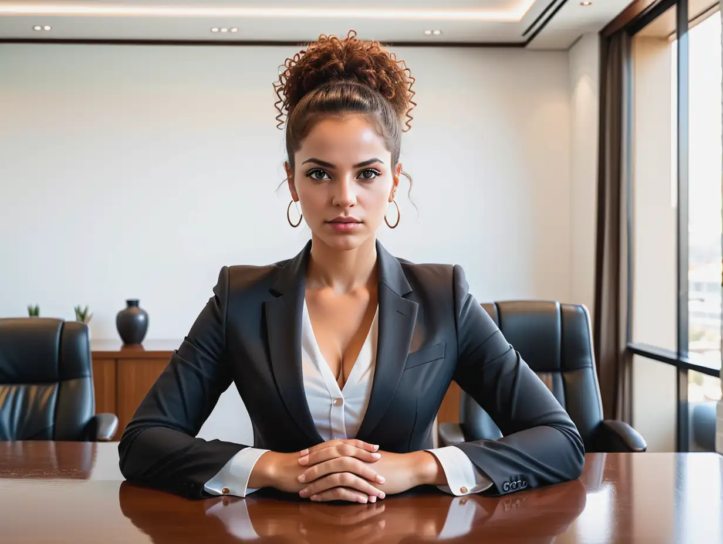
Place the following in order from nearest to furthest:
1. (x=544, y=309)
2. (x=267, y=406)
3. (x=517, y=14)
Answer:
(x=267, y=406)
(x=544, y=309)
(x=517, y=14)

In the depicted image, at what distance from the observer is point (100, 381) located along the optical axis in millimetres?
4125

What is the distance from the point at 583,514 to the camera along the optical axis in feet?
3.69

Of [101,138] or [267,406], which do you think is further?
[101,138]

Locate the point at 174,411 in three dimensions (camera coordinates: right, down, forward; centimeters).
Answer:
(-39, 29, 143)

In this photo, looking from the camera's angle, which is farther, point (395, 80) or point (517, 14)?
point (517, 14)

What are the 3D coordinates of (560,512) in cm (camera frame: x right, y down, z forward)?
(33, 40, 113)

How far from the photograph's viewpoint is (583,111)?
4.79m

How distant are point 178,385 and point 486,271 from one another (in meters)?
3.83

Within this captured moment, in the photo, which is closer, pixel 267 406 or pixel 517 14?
pixel 267 406

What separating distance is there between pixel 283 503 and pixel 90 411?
5.75ft

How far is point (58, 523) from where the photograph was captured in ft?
3.57

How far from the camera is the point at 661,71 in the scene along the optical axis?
4.12 metres

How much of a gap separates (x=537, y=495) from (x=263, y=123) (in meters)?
4.14

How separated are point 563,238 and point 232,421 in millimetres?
2732

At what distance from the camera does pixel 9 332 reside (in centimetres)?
265

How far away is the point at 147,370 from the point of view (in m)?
4.14

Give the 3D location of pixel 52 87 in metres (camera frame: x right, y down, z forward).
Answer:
(-2.21, -1.32, 4.87)

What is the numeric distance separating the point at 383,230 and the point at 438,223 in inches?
16.3

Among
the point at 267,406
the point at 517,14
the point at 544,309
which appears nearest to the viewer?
the point at 267,406

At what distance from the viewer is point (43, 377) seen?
8.71 feet

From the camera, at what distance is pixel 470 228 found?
5.04 metres

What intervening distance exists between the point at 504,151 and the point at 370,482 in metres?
4.17
